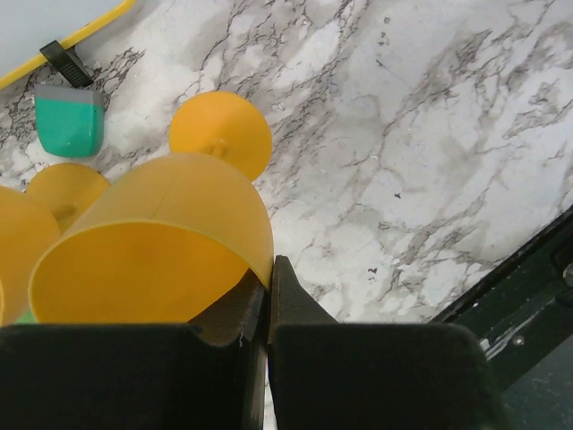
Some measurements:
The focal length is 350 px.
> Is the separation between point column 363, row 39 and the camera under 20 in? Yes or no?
Yes
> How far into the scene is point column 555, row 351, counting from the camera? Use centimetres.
About 41.6 cm
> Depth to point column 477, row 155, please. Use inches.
About 13.6 in
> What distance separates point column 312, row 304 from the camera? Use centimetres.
About 9.2 cm
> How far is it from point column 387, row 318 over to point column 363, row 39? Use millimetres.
About 274 mm
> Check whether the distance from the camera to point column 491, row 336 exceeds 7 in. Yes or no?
Yes
